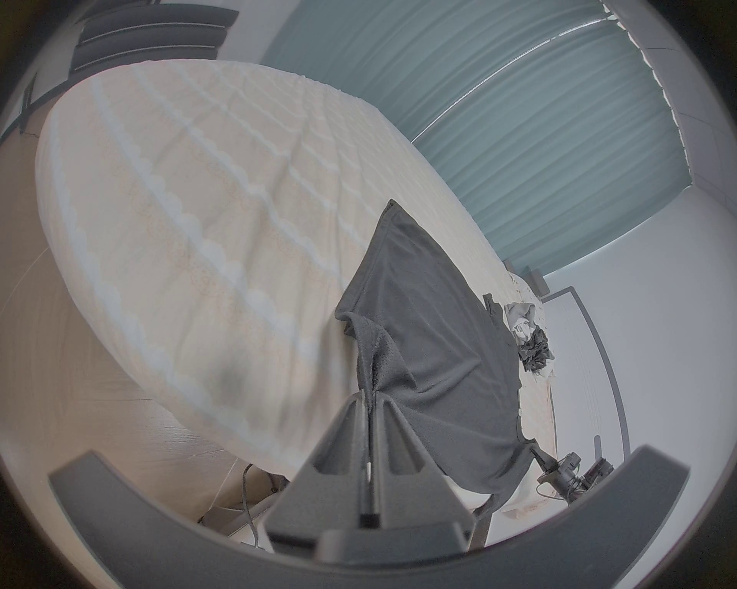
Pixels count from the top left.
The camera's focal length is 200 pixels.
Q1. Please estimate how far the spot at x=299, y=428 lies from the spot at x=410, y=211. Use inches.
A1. 16 in.

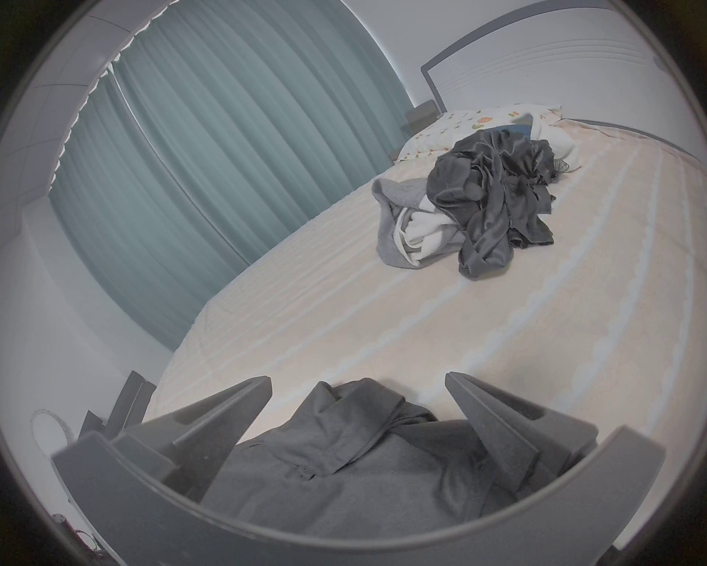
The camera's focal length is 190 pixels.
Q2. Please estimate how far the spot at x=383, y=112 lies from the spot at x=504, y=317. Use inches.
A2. 62 in.

